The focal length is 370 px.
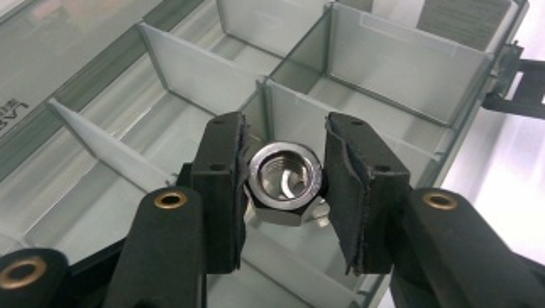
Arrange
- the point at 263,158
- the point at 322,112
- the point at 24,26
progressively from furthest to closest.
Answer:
the point at 24,26 > the point at 322,112 > the point at 263,158

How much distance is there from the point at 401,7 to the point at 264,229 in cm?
13.1

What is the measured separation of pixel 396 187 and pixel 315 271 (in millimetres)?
31

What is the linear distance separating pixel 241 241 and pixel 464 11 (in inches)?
5.94

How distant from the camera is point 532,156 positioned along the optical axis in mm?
156

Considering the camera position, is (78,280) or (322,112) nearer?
(78,280)

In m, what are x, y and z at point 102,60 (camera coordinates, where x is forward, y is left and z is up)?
(0.146, 0.069, 0.038)

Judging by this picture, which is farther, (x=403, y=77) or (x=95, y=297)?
(x=403, y=77)

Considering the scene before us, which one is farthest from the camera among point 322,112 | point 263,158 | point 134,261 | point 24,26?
point 24,26

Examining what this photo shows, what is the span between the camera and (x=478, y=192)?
0.149m

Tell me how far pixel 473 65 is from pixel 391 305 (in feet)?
0.295

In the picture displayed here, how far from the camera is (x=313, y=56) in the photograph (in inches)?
6.27

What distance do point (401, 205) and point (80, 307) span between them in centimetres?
6.4

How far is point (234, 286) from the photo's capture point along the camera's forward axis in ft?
0.437

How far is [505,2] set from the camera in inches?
6.14

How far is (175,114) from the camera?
178 mm

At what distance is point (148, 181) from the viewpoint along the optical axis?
13.6cm

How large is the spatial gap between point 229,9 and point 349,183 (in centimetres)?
13.6

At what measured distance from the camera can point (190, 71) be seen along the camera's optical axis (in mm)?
159

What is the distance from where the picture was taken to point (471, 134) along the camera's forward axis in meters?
0.164

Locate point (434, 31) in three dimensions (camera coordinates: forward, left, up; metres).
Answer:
(0.185, -0.080, 0.061)

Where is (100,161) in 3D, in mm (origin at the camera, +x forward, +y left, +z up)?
(165, 79, -4)
